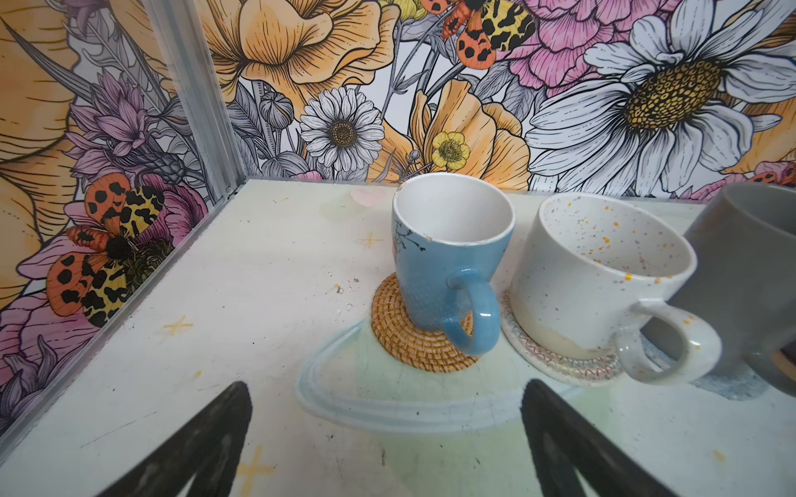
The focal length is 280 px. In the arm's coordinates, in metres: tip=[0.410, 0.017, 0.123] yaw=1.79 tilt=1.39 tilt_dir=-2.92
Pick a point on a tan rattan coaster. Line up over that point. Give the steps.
Tan rattan coaster: at (405, 348)
Where the gripper would land: below the picture
Offset right in the picture ~ 0.018 m
Offset up in the picture ~ 0.085 m
Picture right, in the arm's axes = (cos(yaw), sin(yaw)) = (cos(1.79), sin(1.79)) = (-0.217, 0.976)
Picture up, in the arm's axes = (-sin(yaw), cos(yaw)) = (-0.976, -0.217)
Move = offset right * picture right + offset up * picture up = 0.018 * (-0.217, 0.976) + 0.085 * (-0.976, -0.217) = (-0.087, -0.001) m
Goal = tip + move = (0.410, 0.017) + (-0.087, -0.001) = (0.323, 0.016) m
Length of the move = sqrt((-0.087)**2 + (-0.001)**2) = 0.087 m
Lined up already (within 0.02 m)? 0.087 >= 0.02, so no
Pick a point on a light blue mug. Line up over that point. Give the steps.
Light blue mug: at (448, 257)
Where the gripper would land: below the picture
Offset right in the picture ~ 0.037 m
Offset up in the picture ~ 0.081 m
Picture right, in the arm's axes = (cos(yaw), sin(yaw)) = (cos(1.79), sin(1.79)) = (-0.217, 0.976)
Picture up, in the arm's axes = (-sin(yaw), cos(yaw)) = (-0.976, -0.217)
Move = offset right * picture right + offset up * picture up = 0.037 * (-0.217, 0.976) + 0.081 * (-0.976, -0.217) = (-0.087, 0.019) m
Goal = tip + move = (0.410, 0.017) + (-0.087, 0.019) = (0.323, 0.036) m
Length of the move = sqrt((-0.087)**2 + 0.019**2) = 0.089 m
Lined up already (within 0.02 m)? 0.089 >= 0.02, so no
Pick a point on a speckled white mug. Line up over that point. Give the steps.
Speckled white mug: at (604, 280)
Where the gripper would land: below the picture
Offset right in the picture ~ 0.129 m
Offset up in the picture ~ 0.072 m
Picture right, in the arm's axes = (cos(yaw), sin(yaw)) = (cos(1.79), sin(1.79)) = (-0.217, 0.976)
Picture up, in the arm's axes = (-sin(yaw), cos(yaw)) = (-0.976, -0.217)
Move = offset right * picture right + offset up * picture up = 0.129 * (-0.217, 0.976) + 0.072 * (-0.976, -0.217) = (-0.098, 0.110) m
Goal = tip + move = (0.410, 0.017) + (-0.098, 0.110) = (0.312, 0.127) m
Length of the move = sqrt((-0.098)**2 + 0.110**2) = 0.147 m
Lined up already (within 0.02 m)? 0.147 >= 0.02, so no
